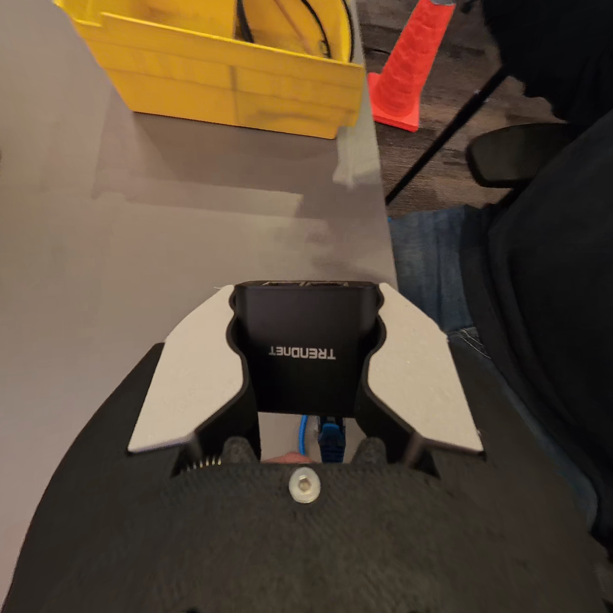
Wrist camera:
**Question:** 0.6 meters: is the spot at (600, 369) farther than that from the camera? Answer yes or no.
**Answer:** no

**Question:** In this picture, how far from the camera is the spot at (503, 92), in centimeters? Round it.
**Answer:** Approximately 160 centimeters.

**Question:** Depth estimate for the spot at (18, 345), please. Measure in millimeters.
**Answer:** About 243 millimeters.

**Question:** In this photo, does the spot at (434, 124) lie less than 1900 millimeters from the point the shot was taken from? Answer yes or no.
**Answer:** yes

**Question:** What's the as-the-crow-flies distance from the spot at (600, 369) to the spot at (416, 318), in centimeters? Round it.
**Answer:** Approximately 27 centimeters.

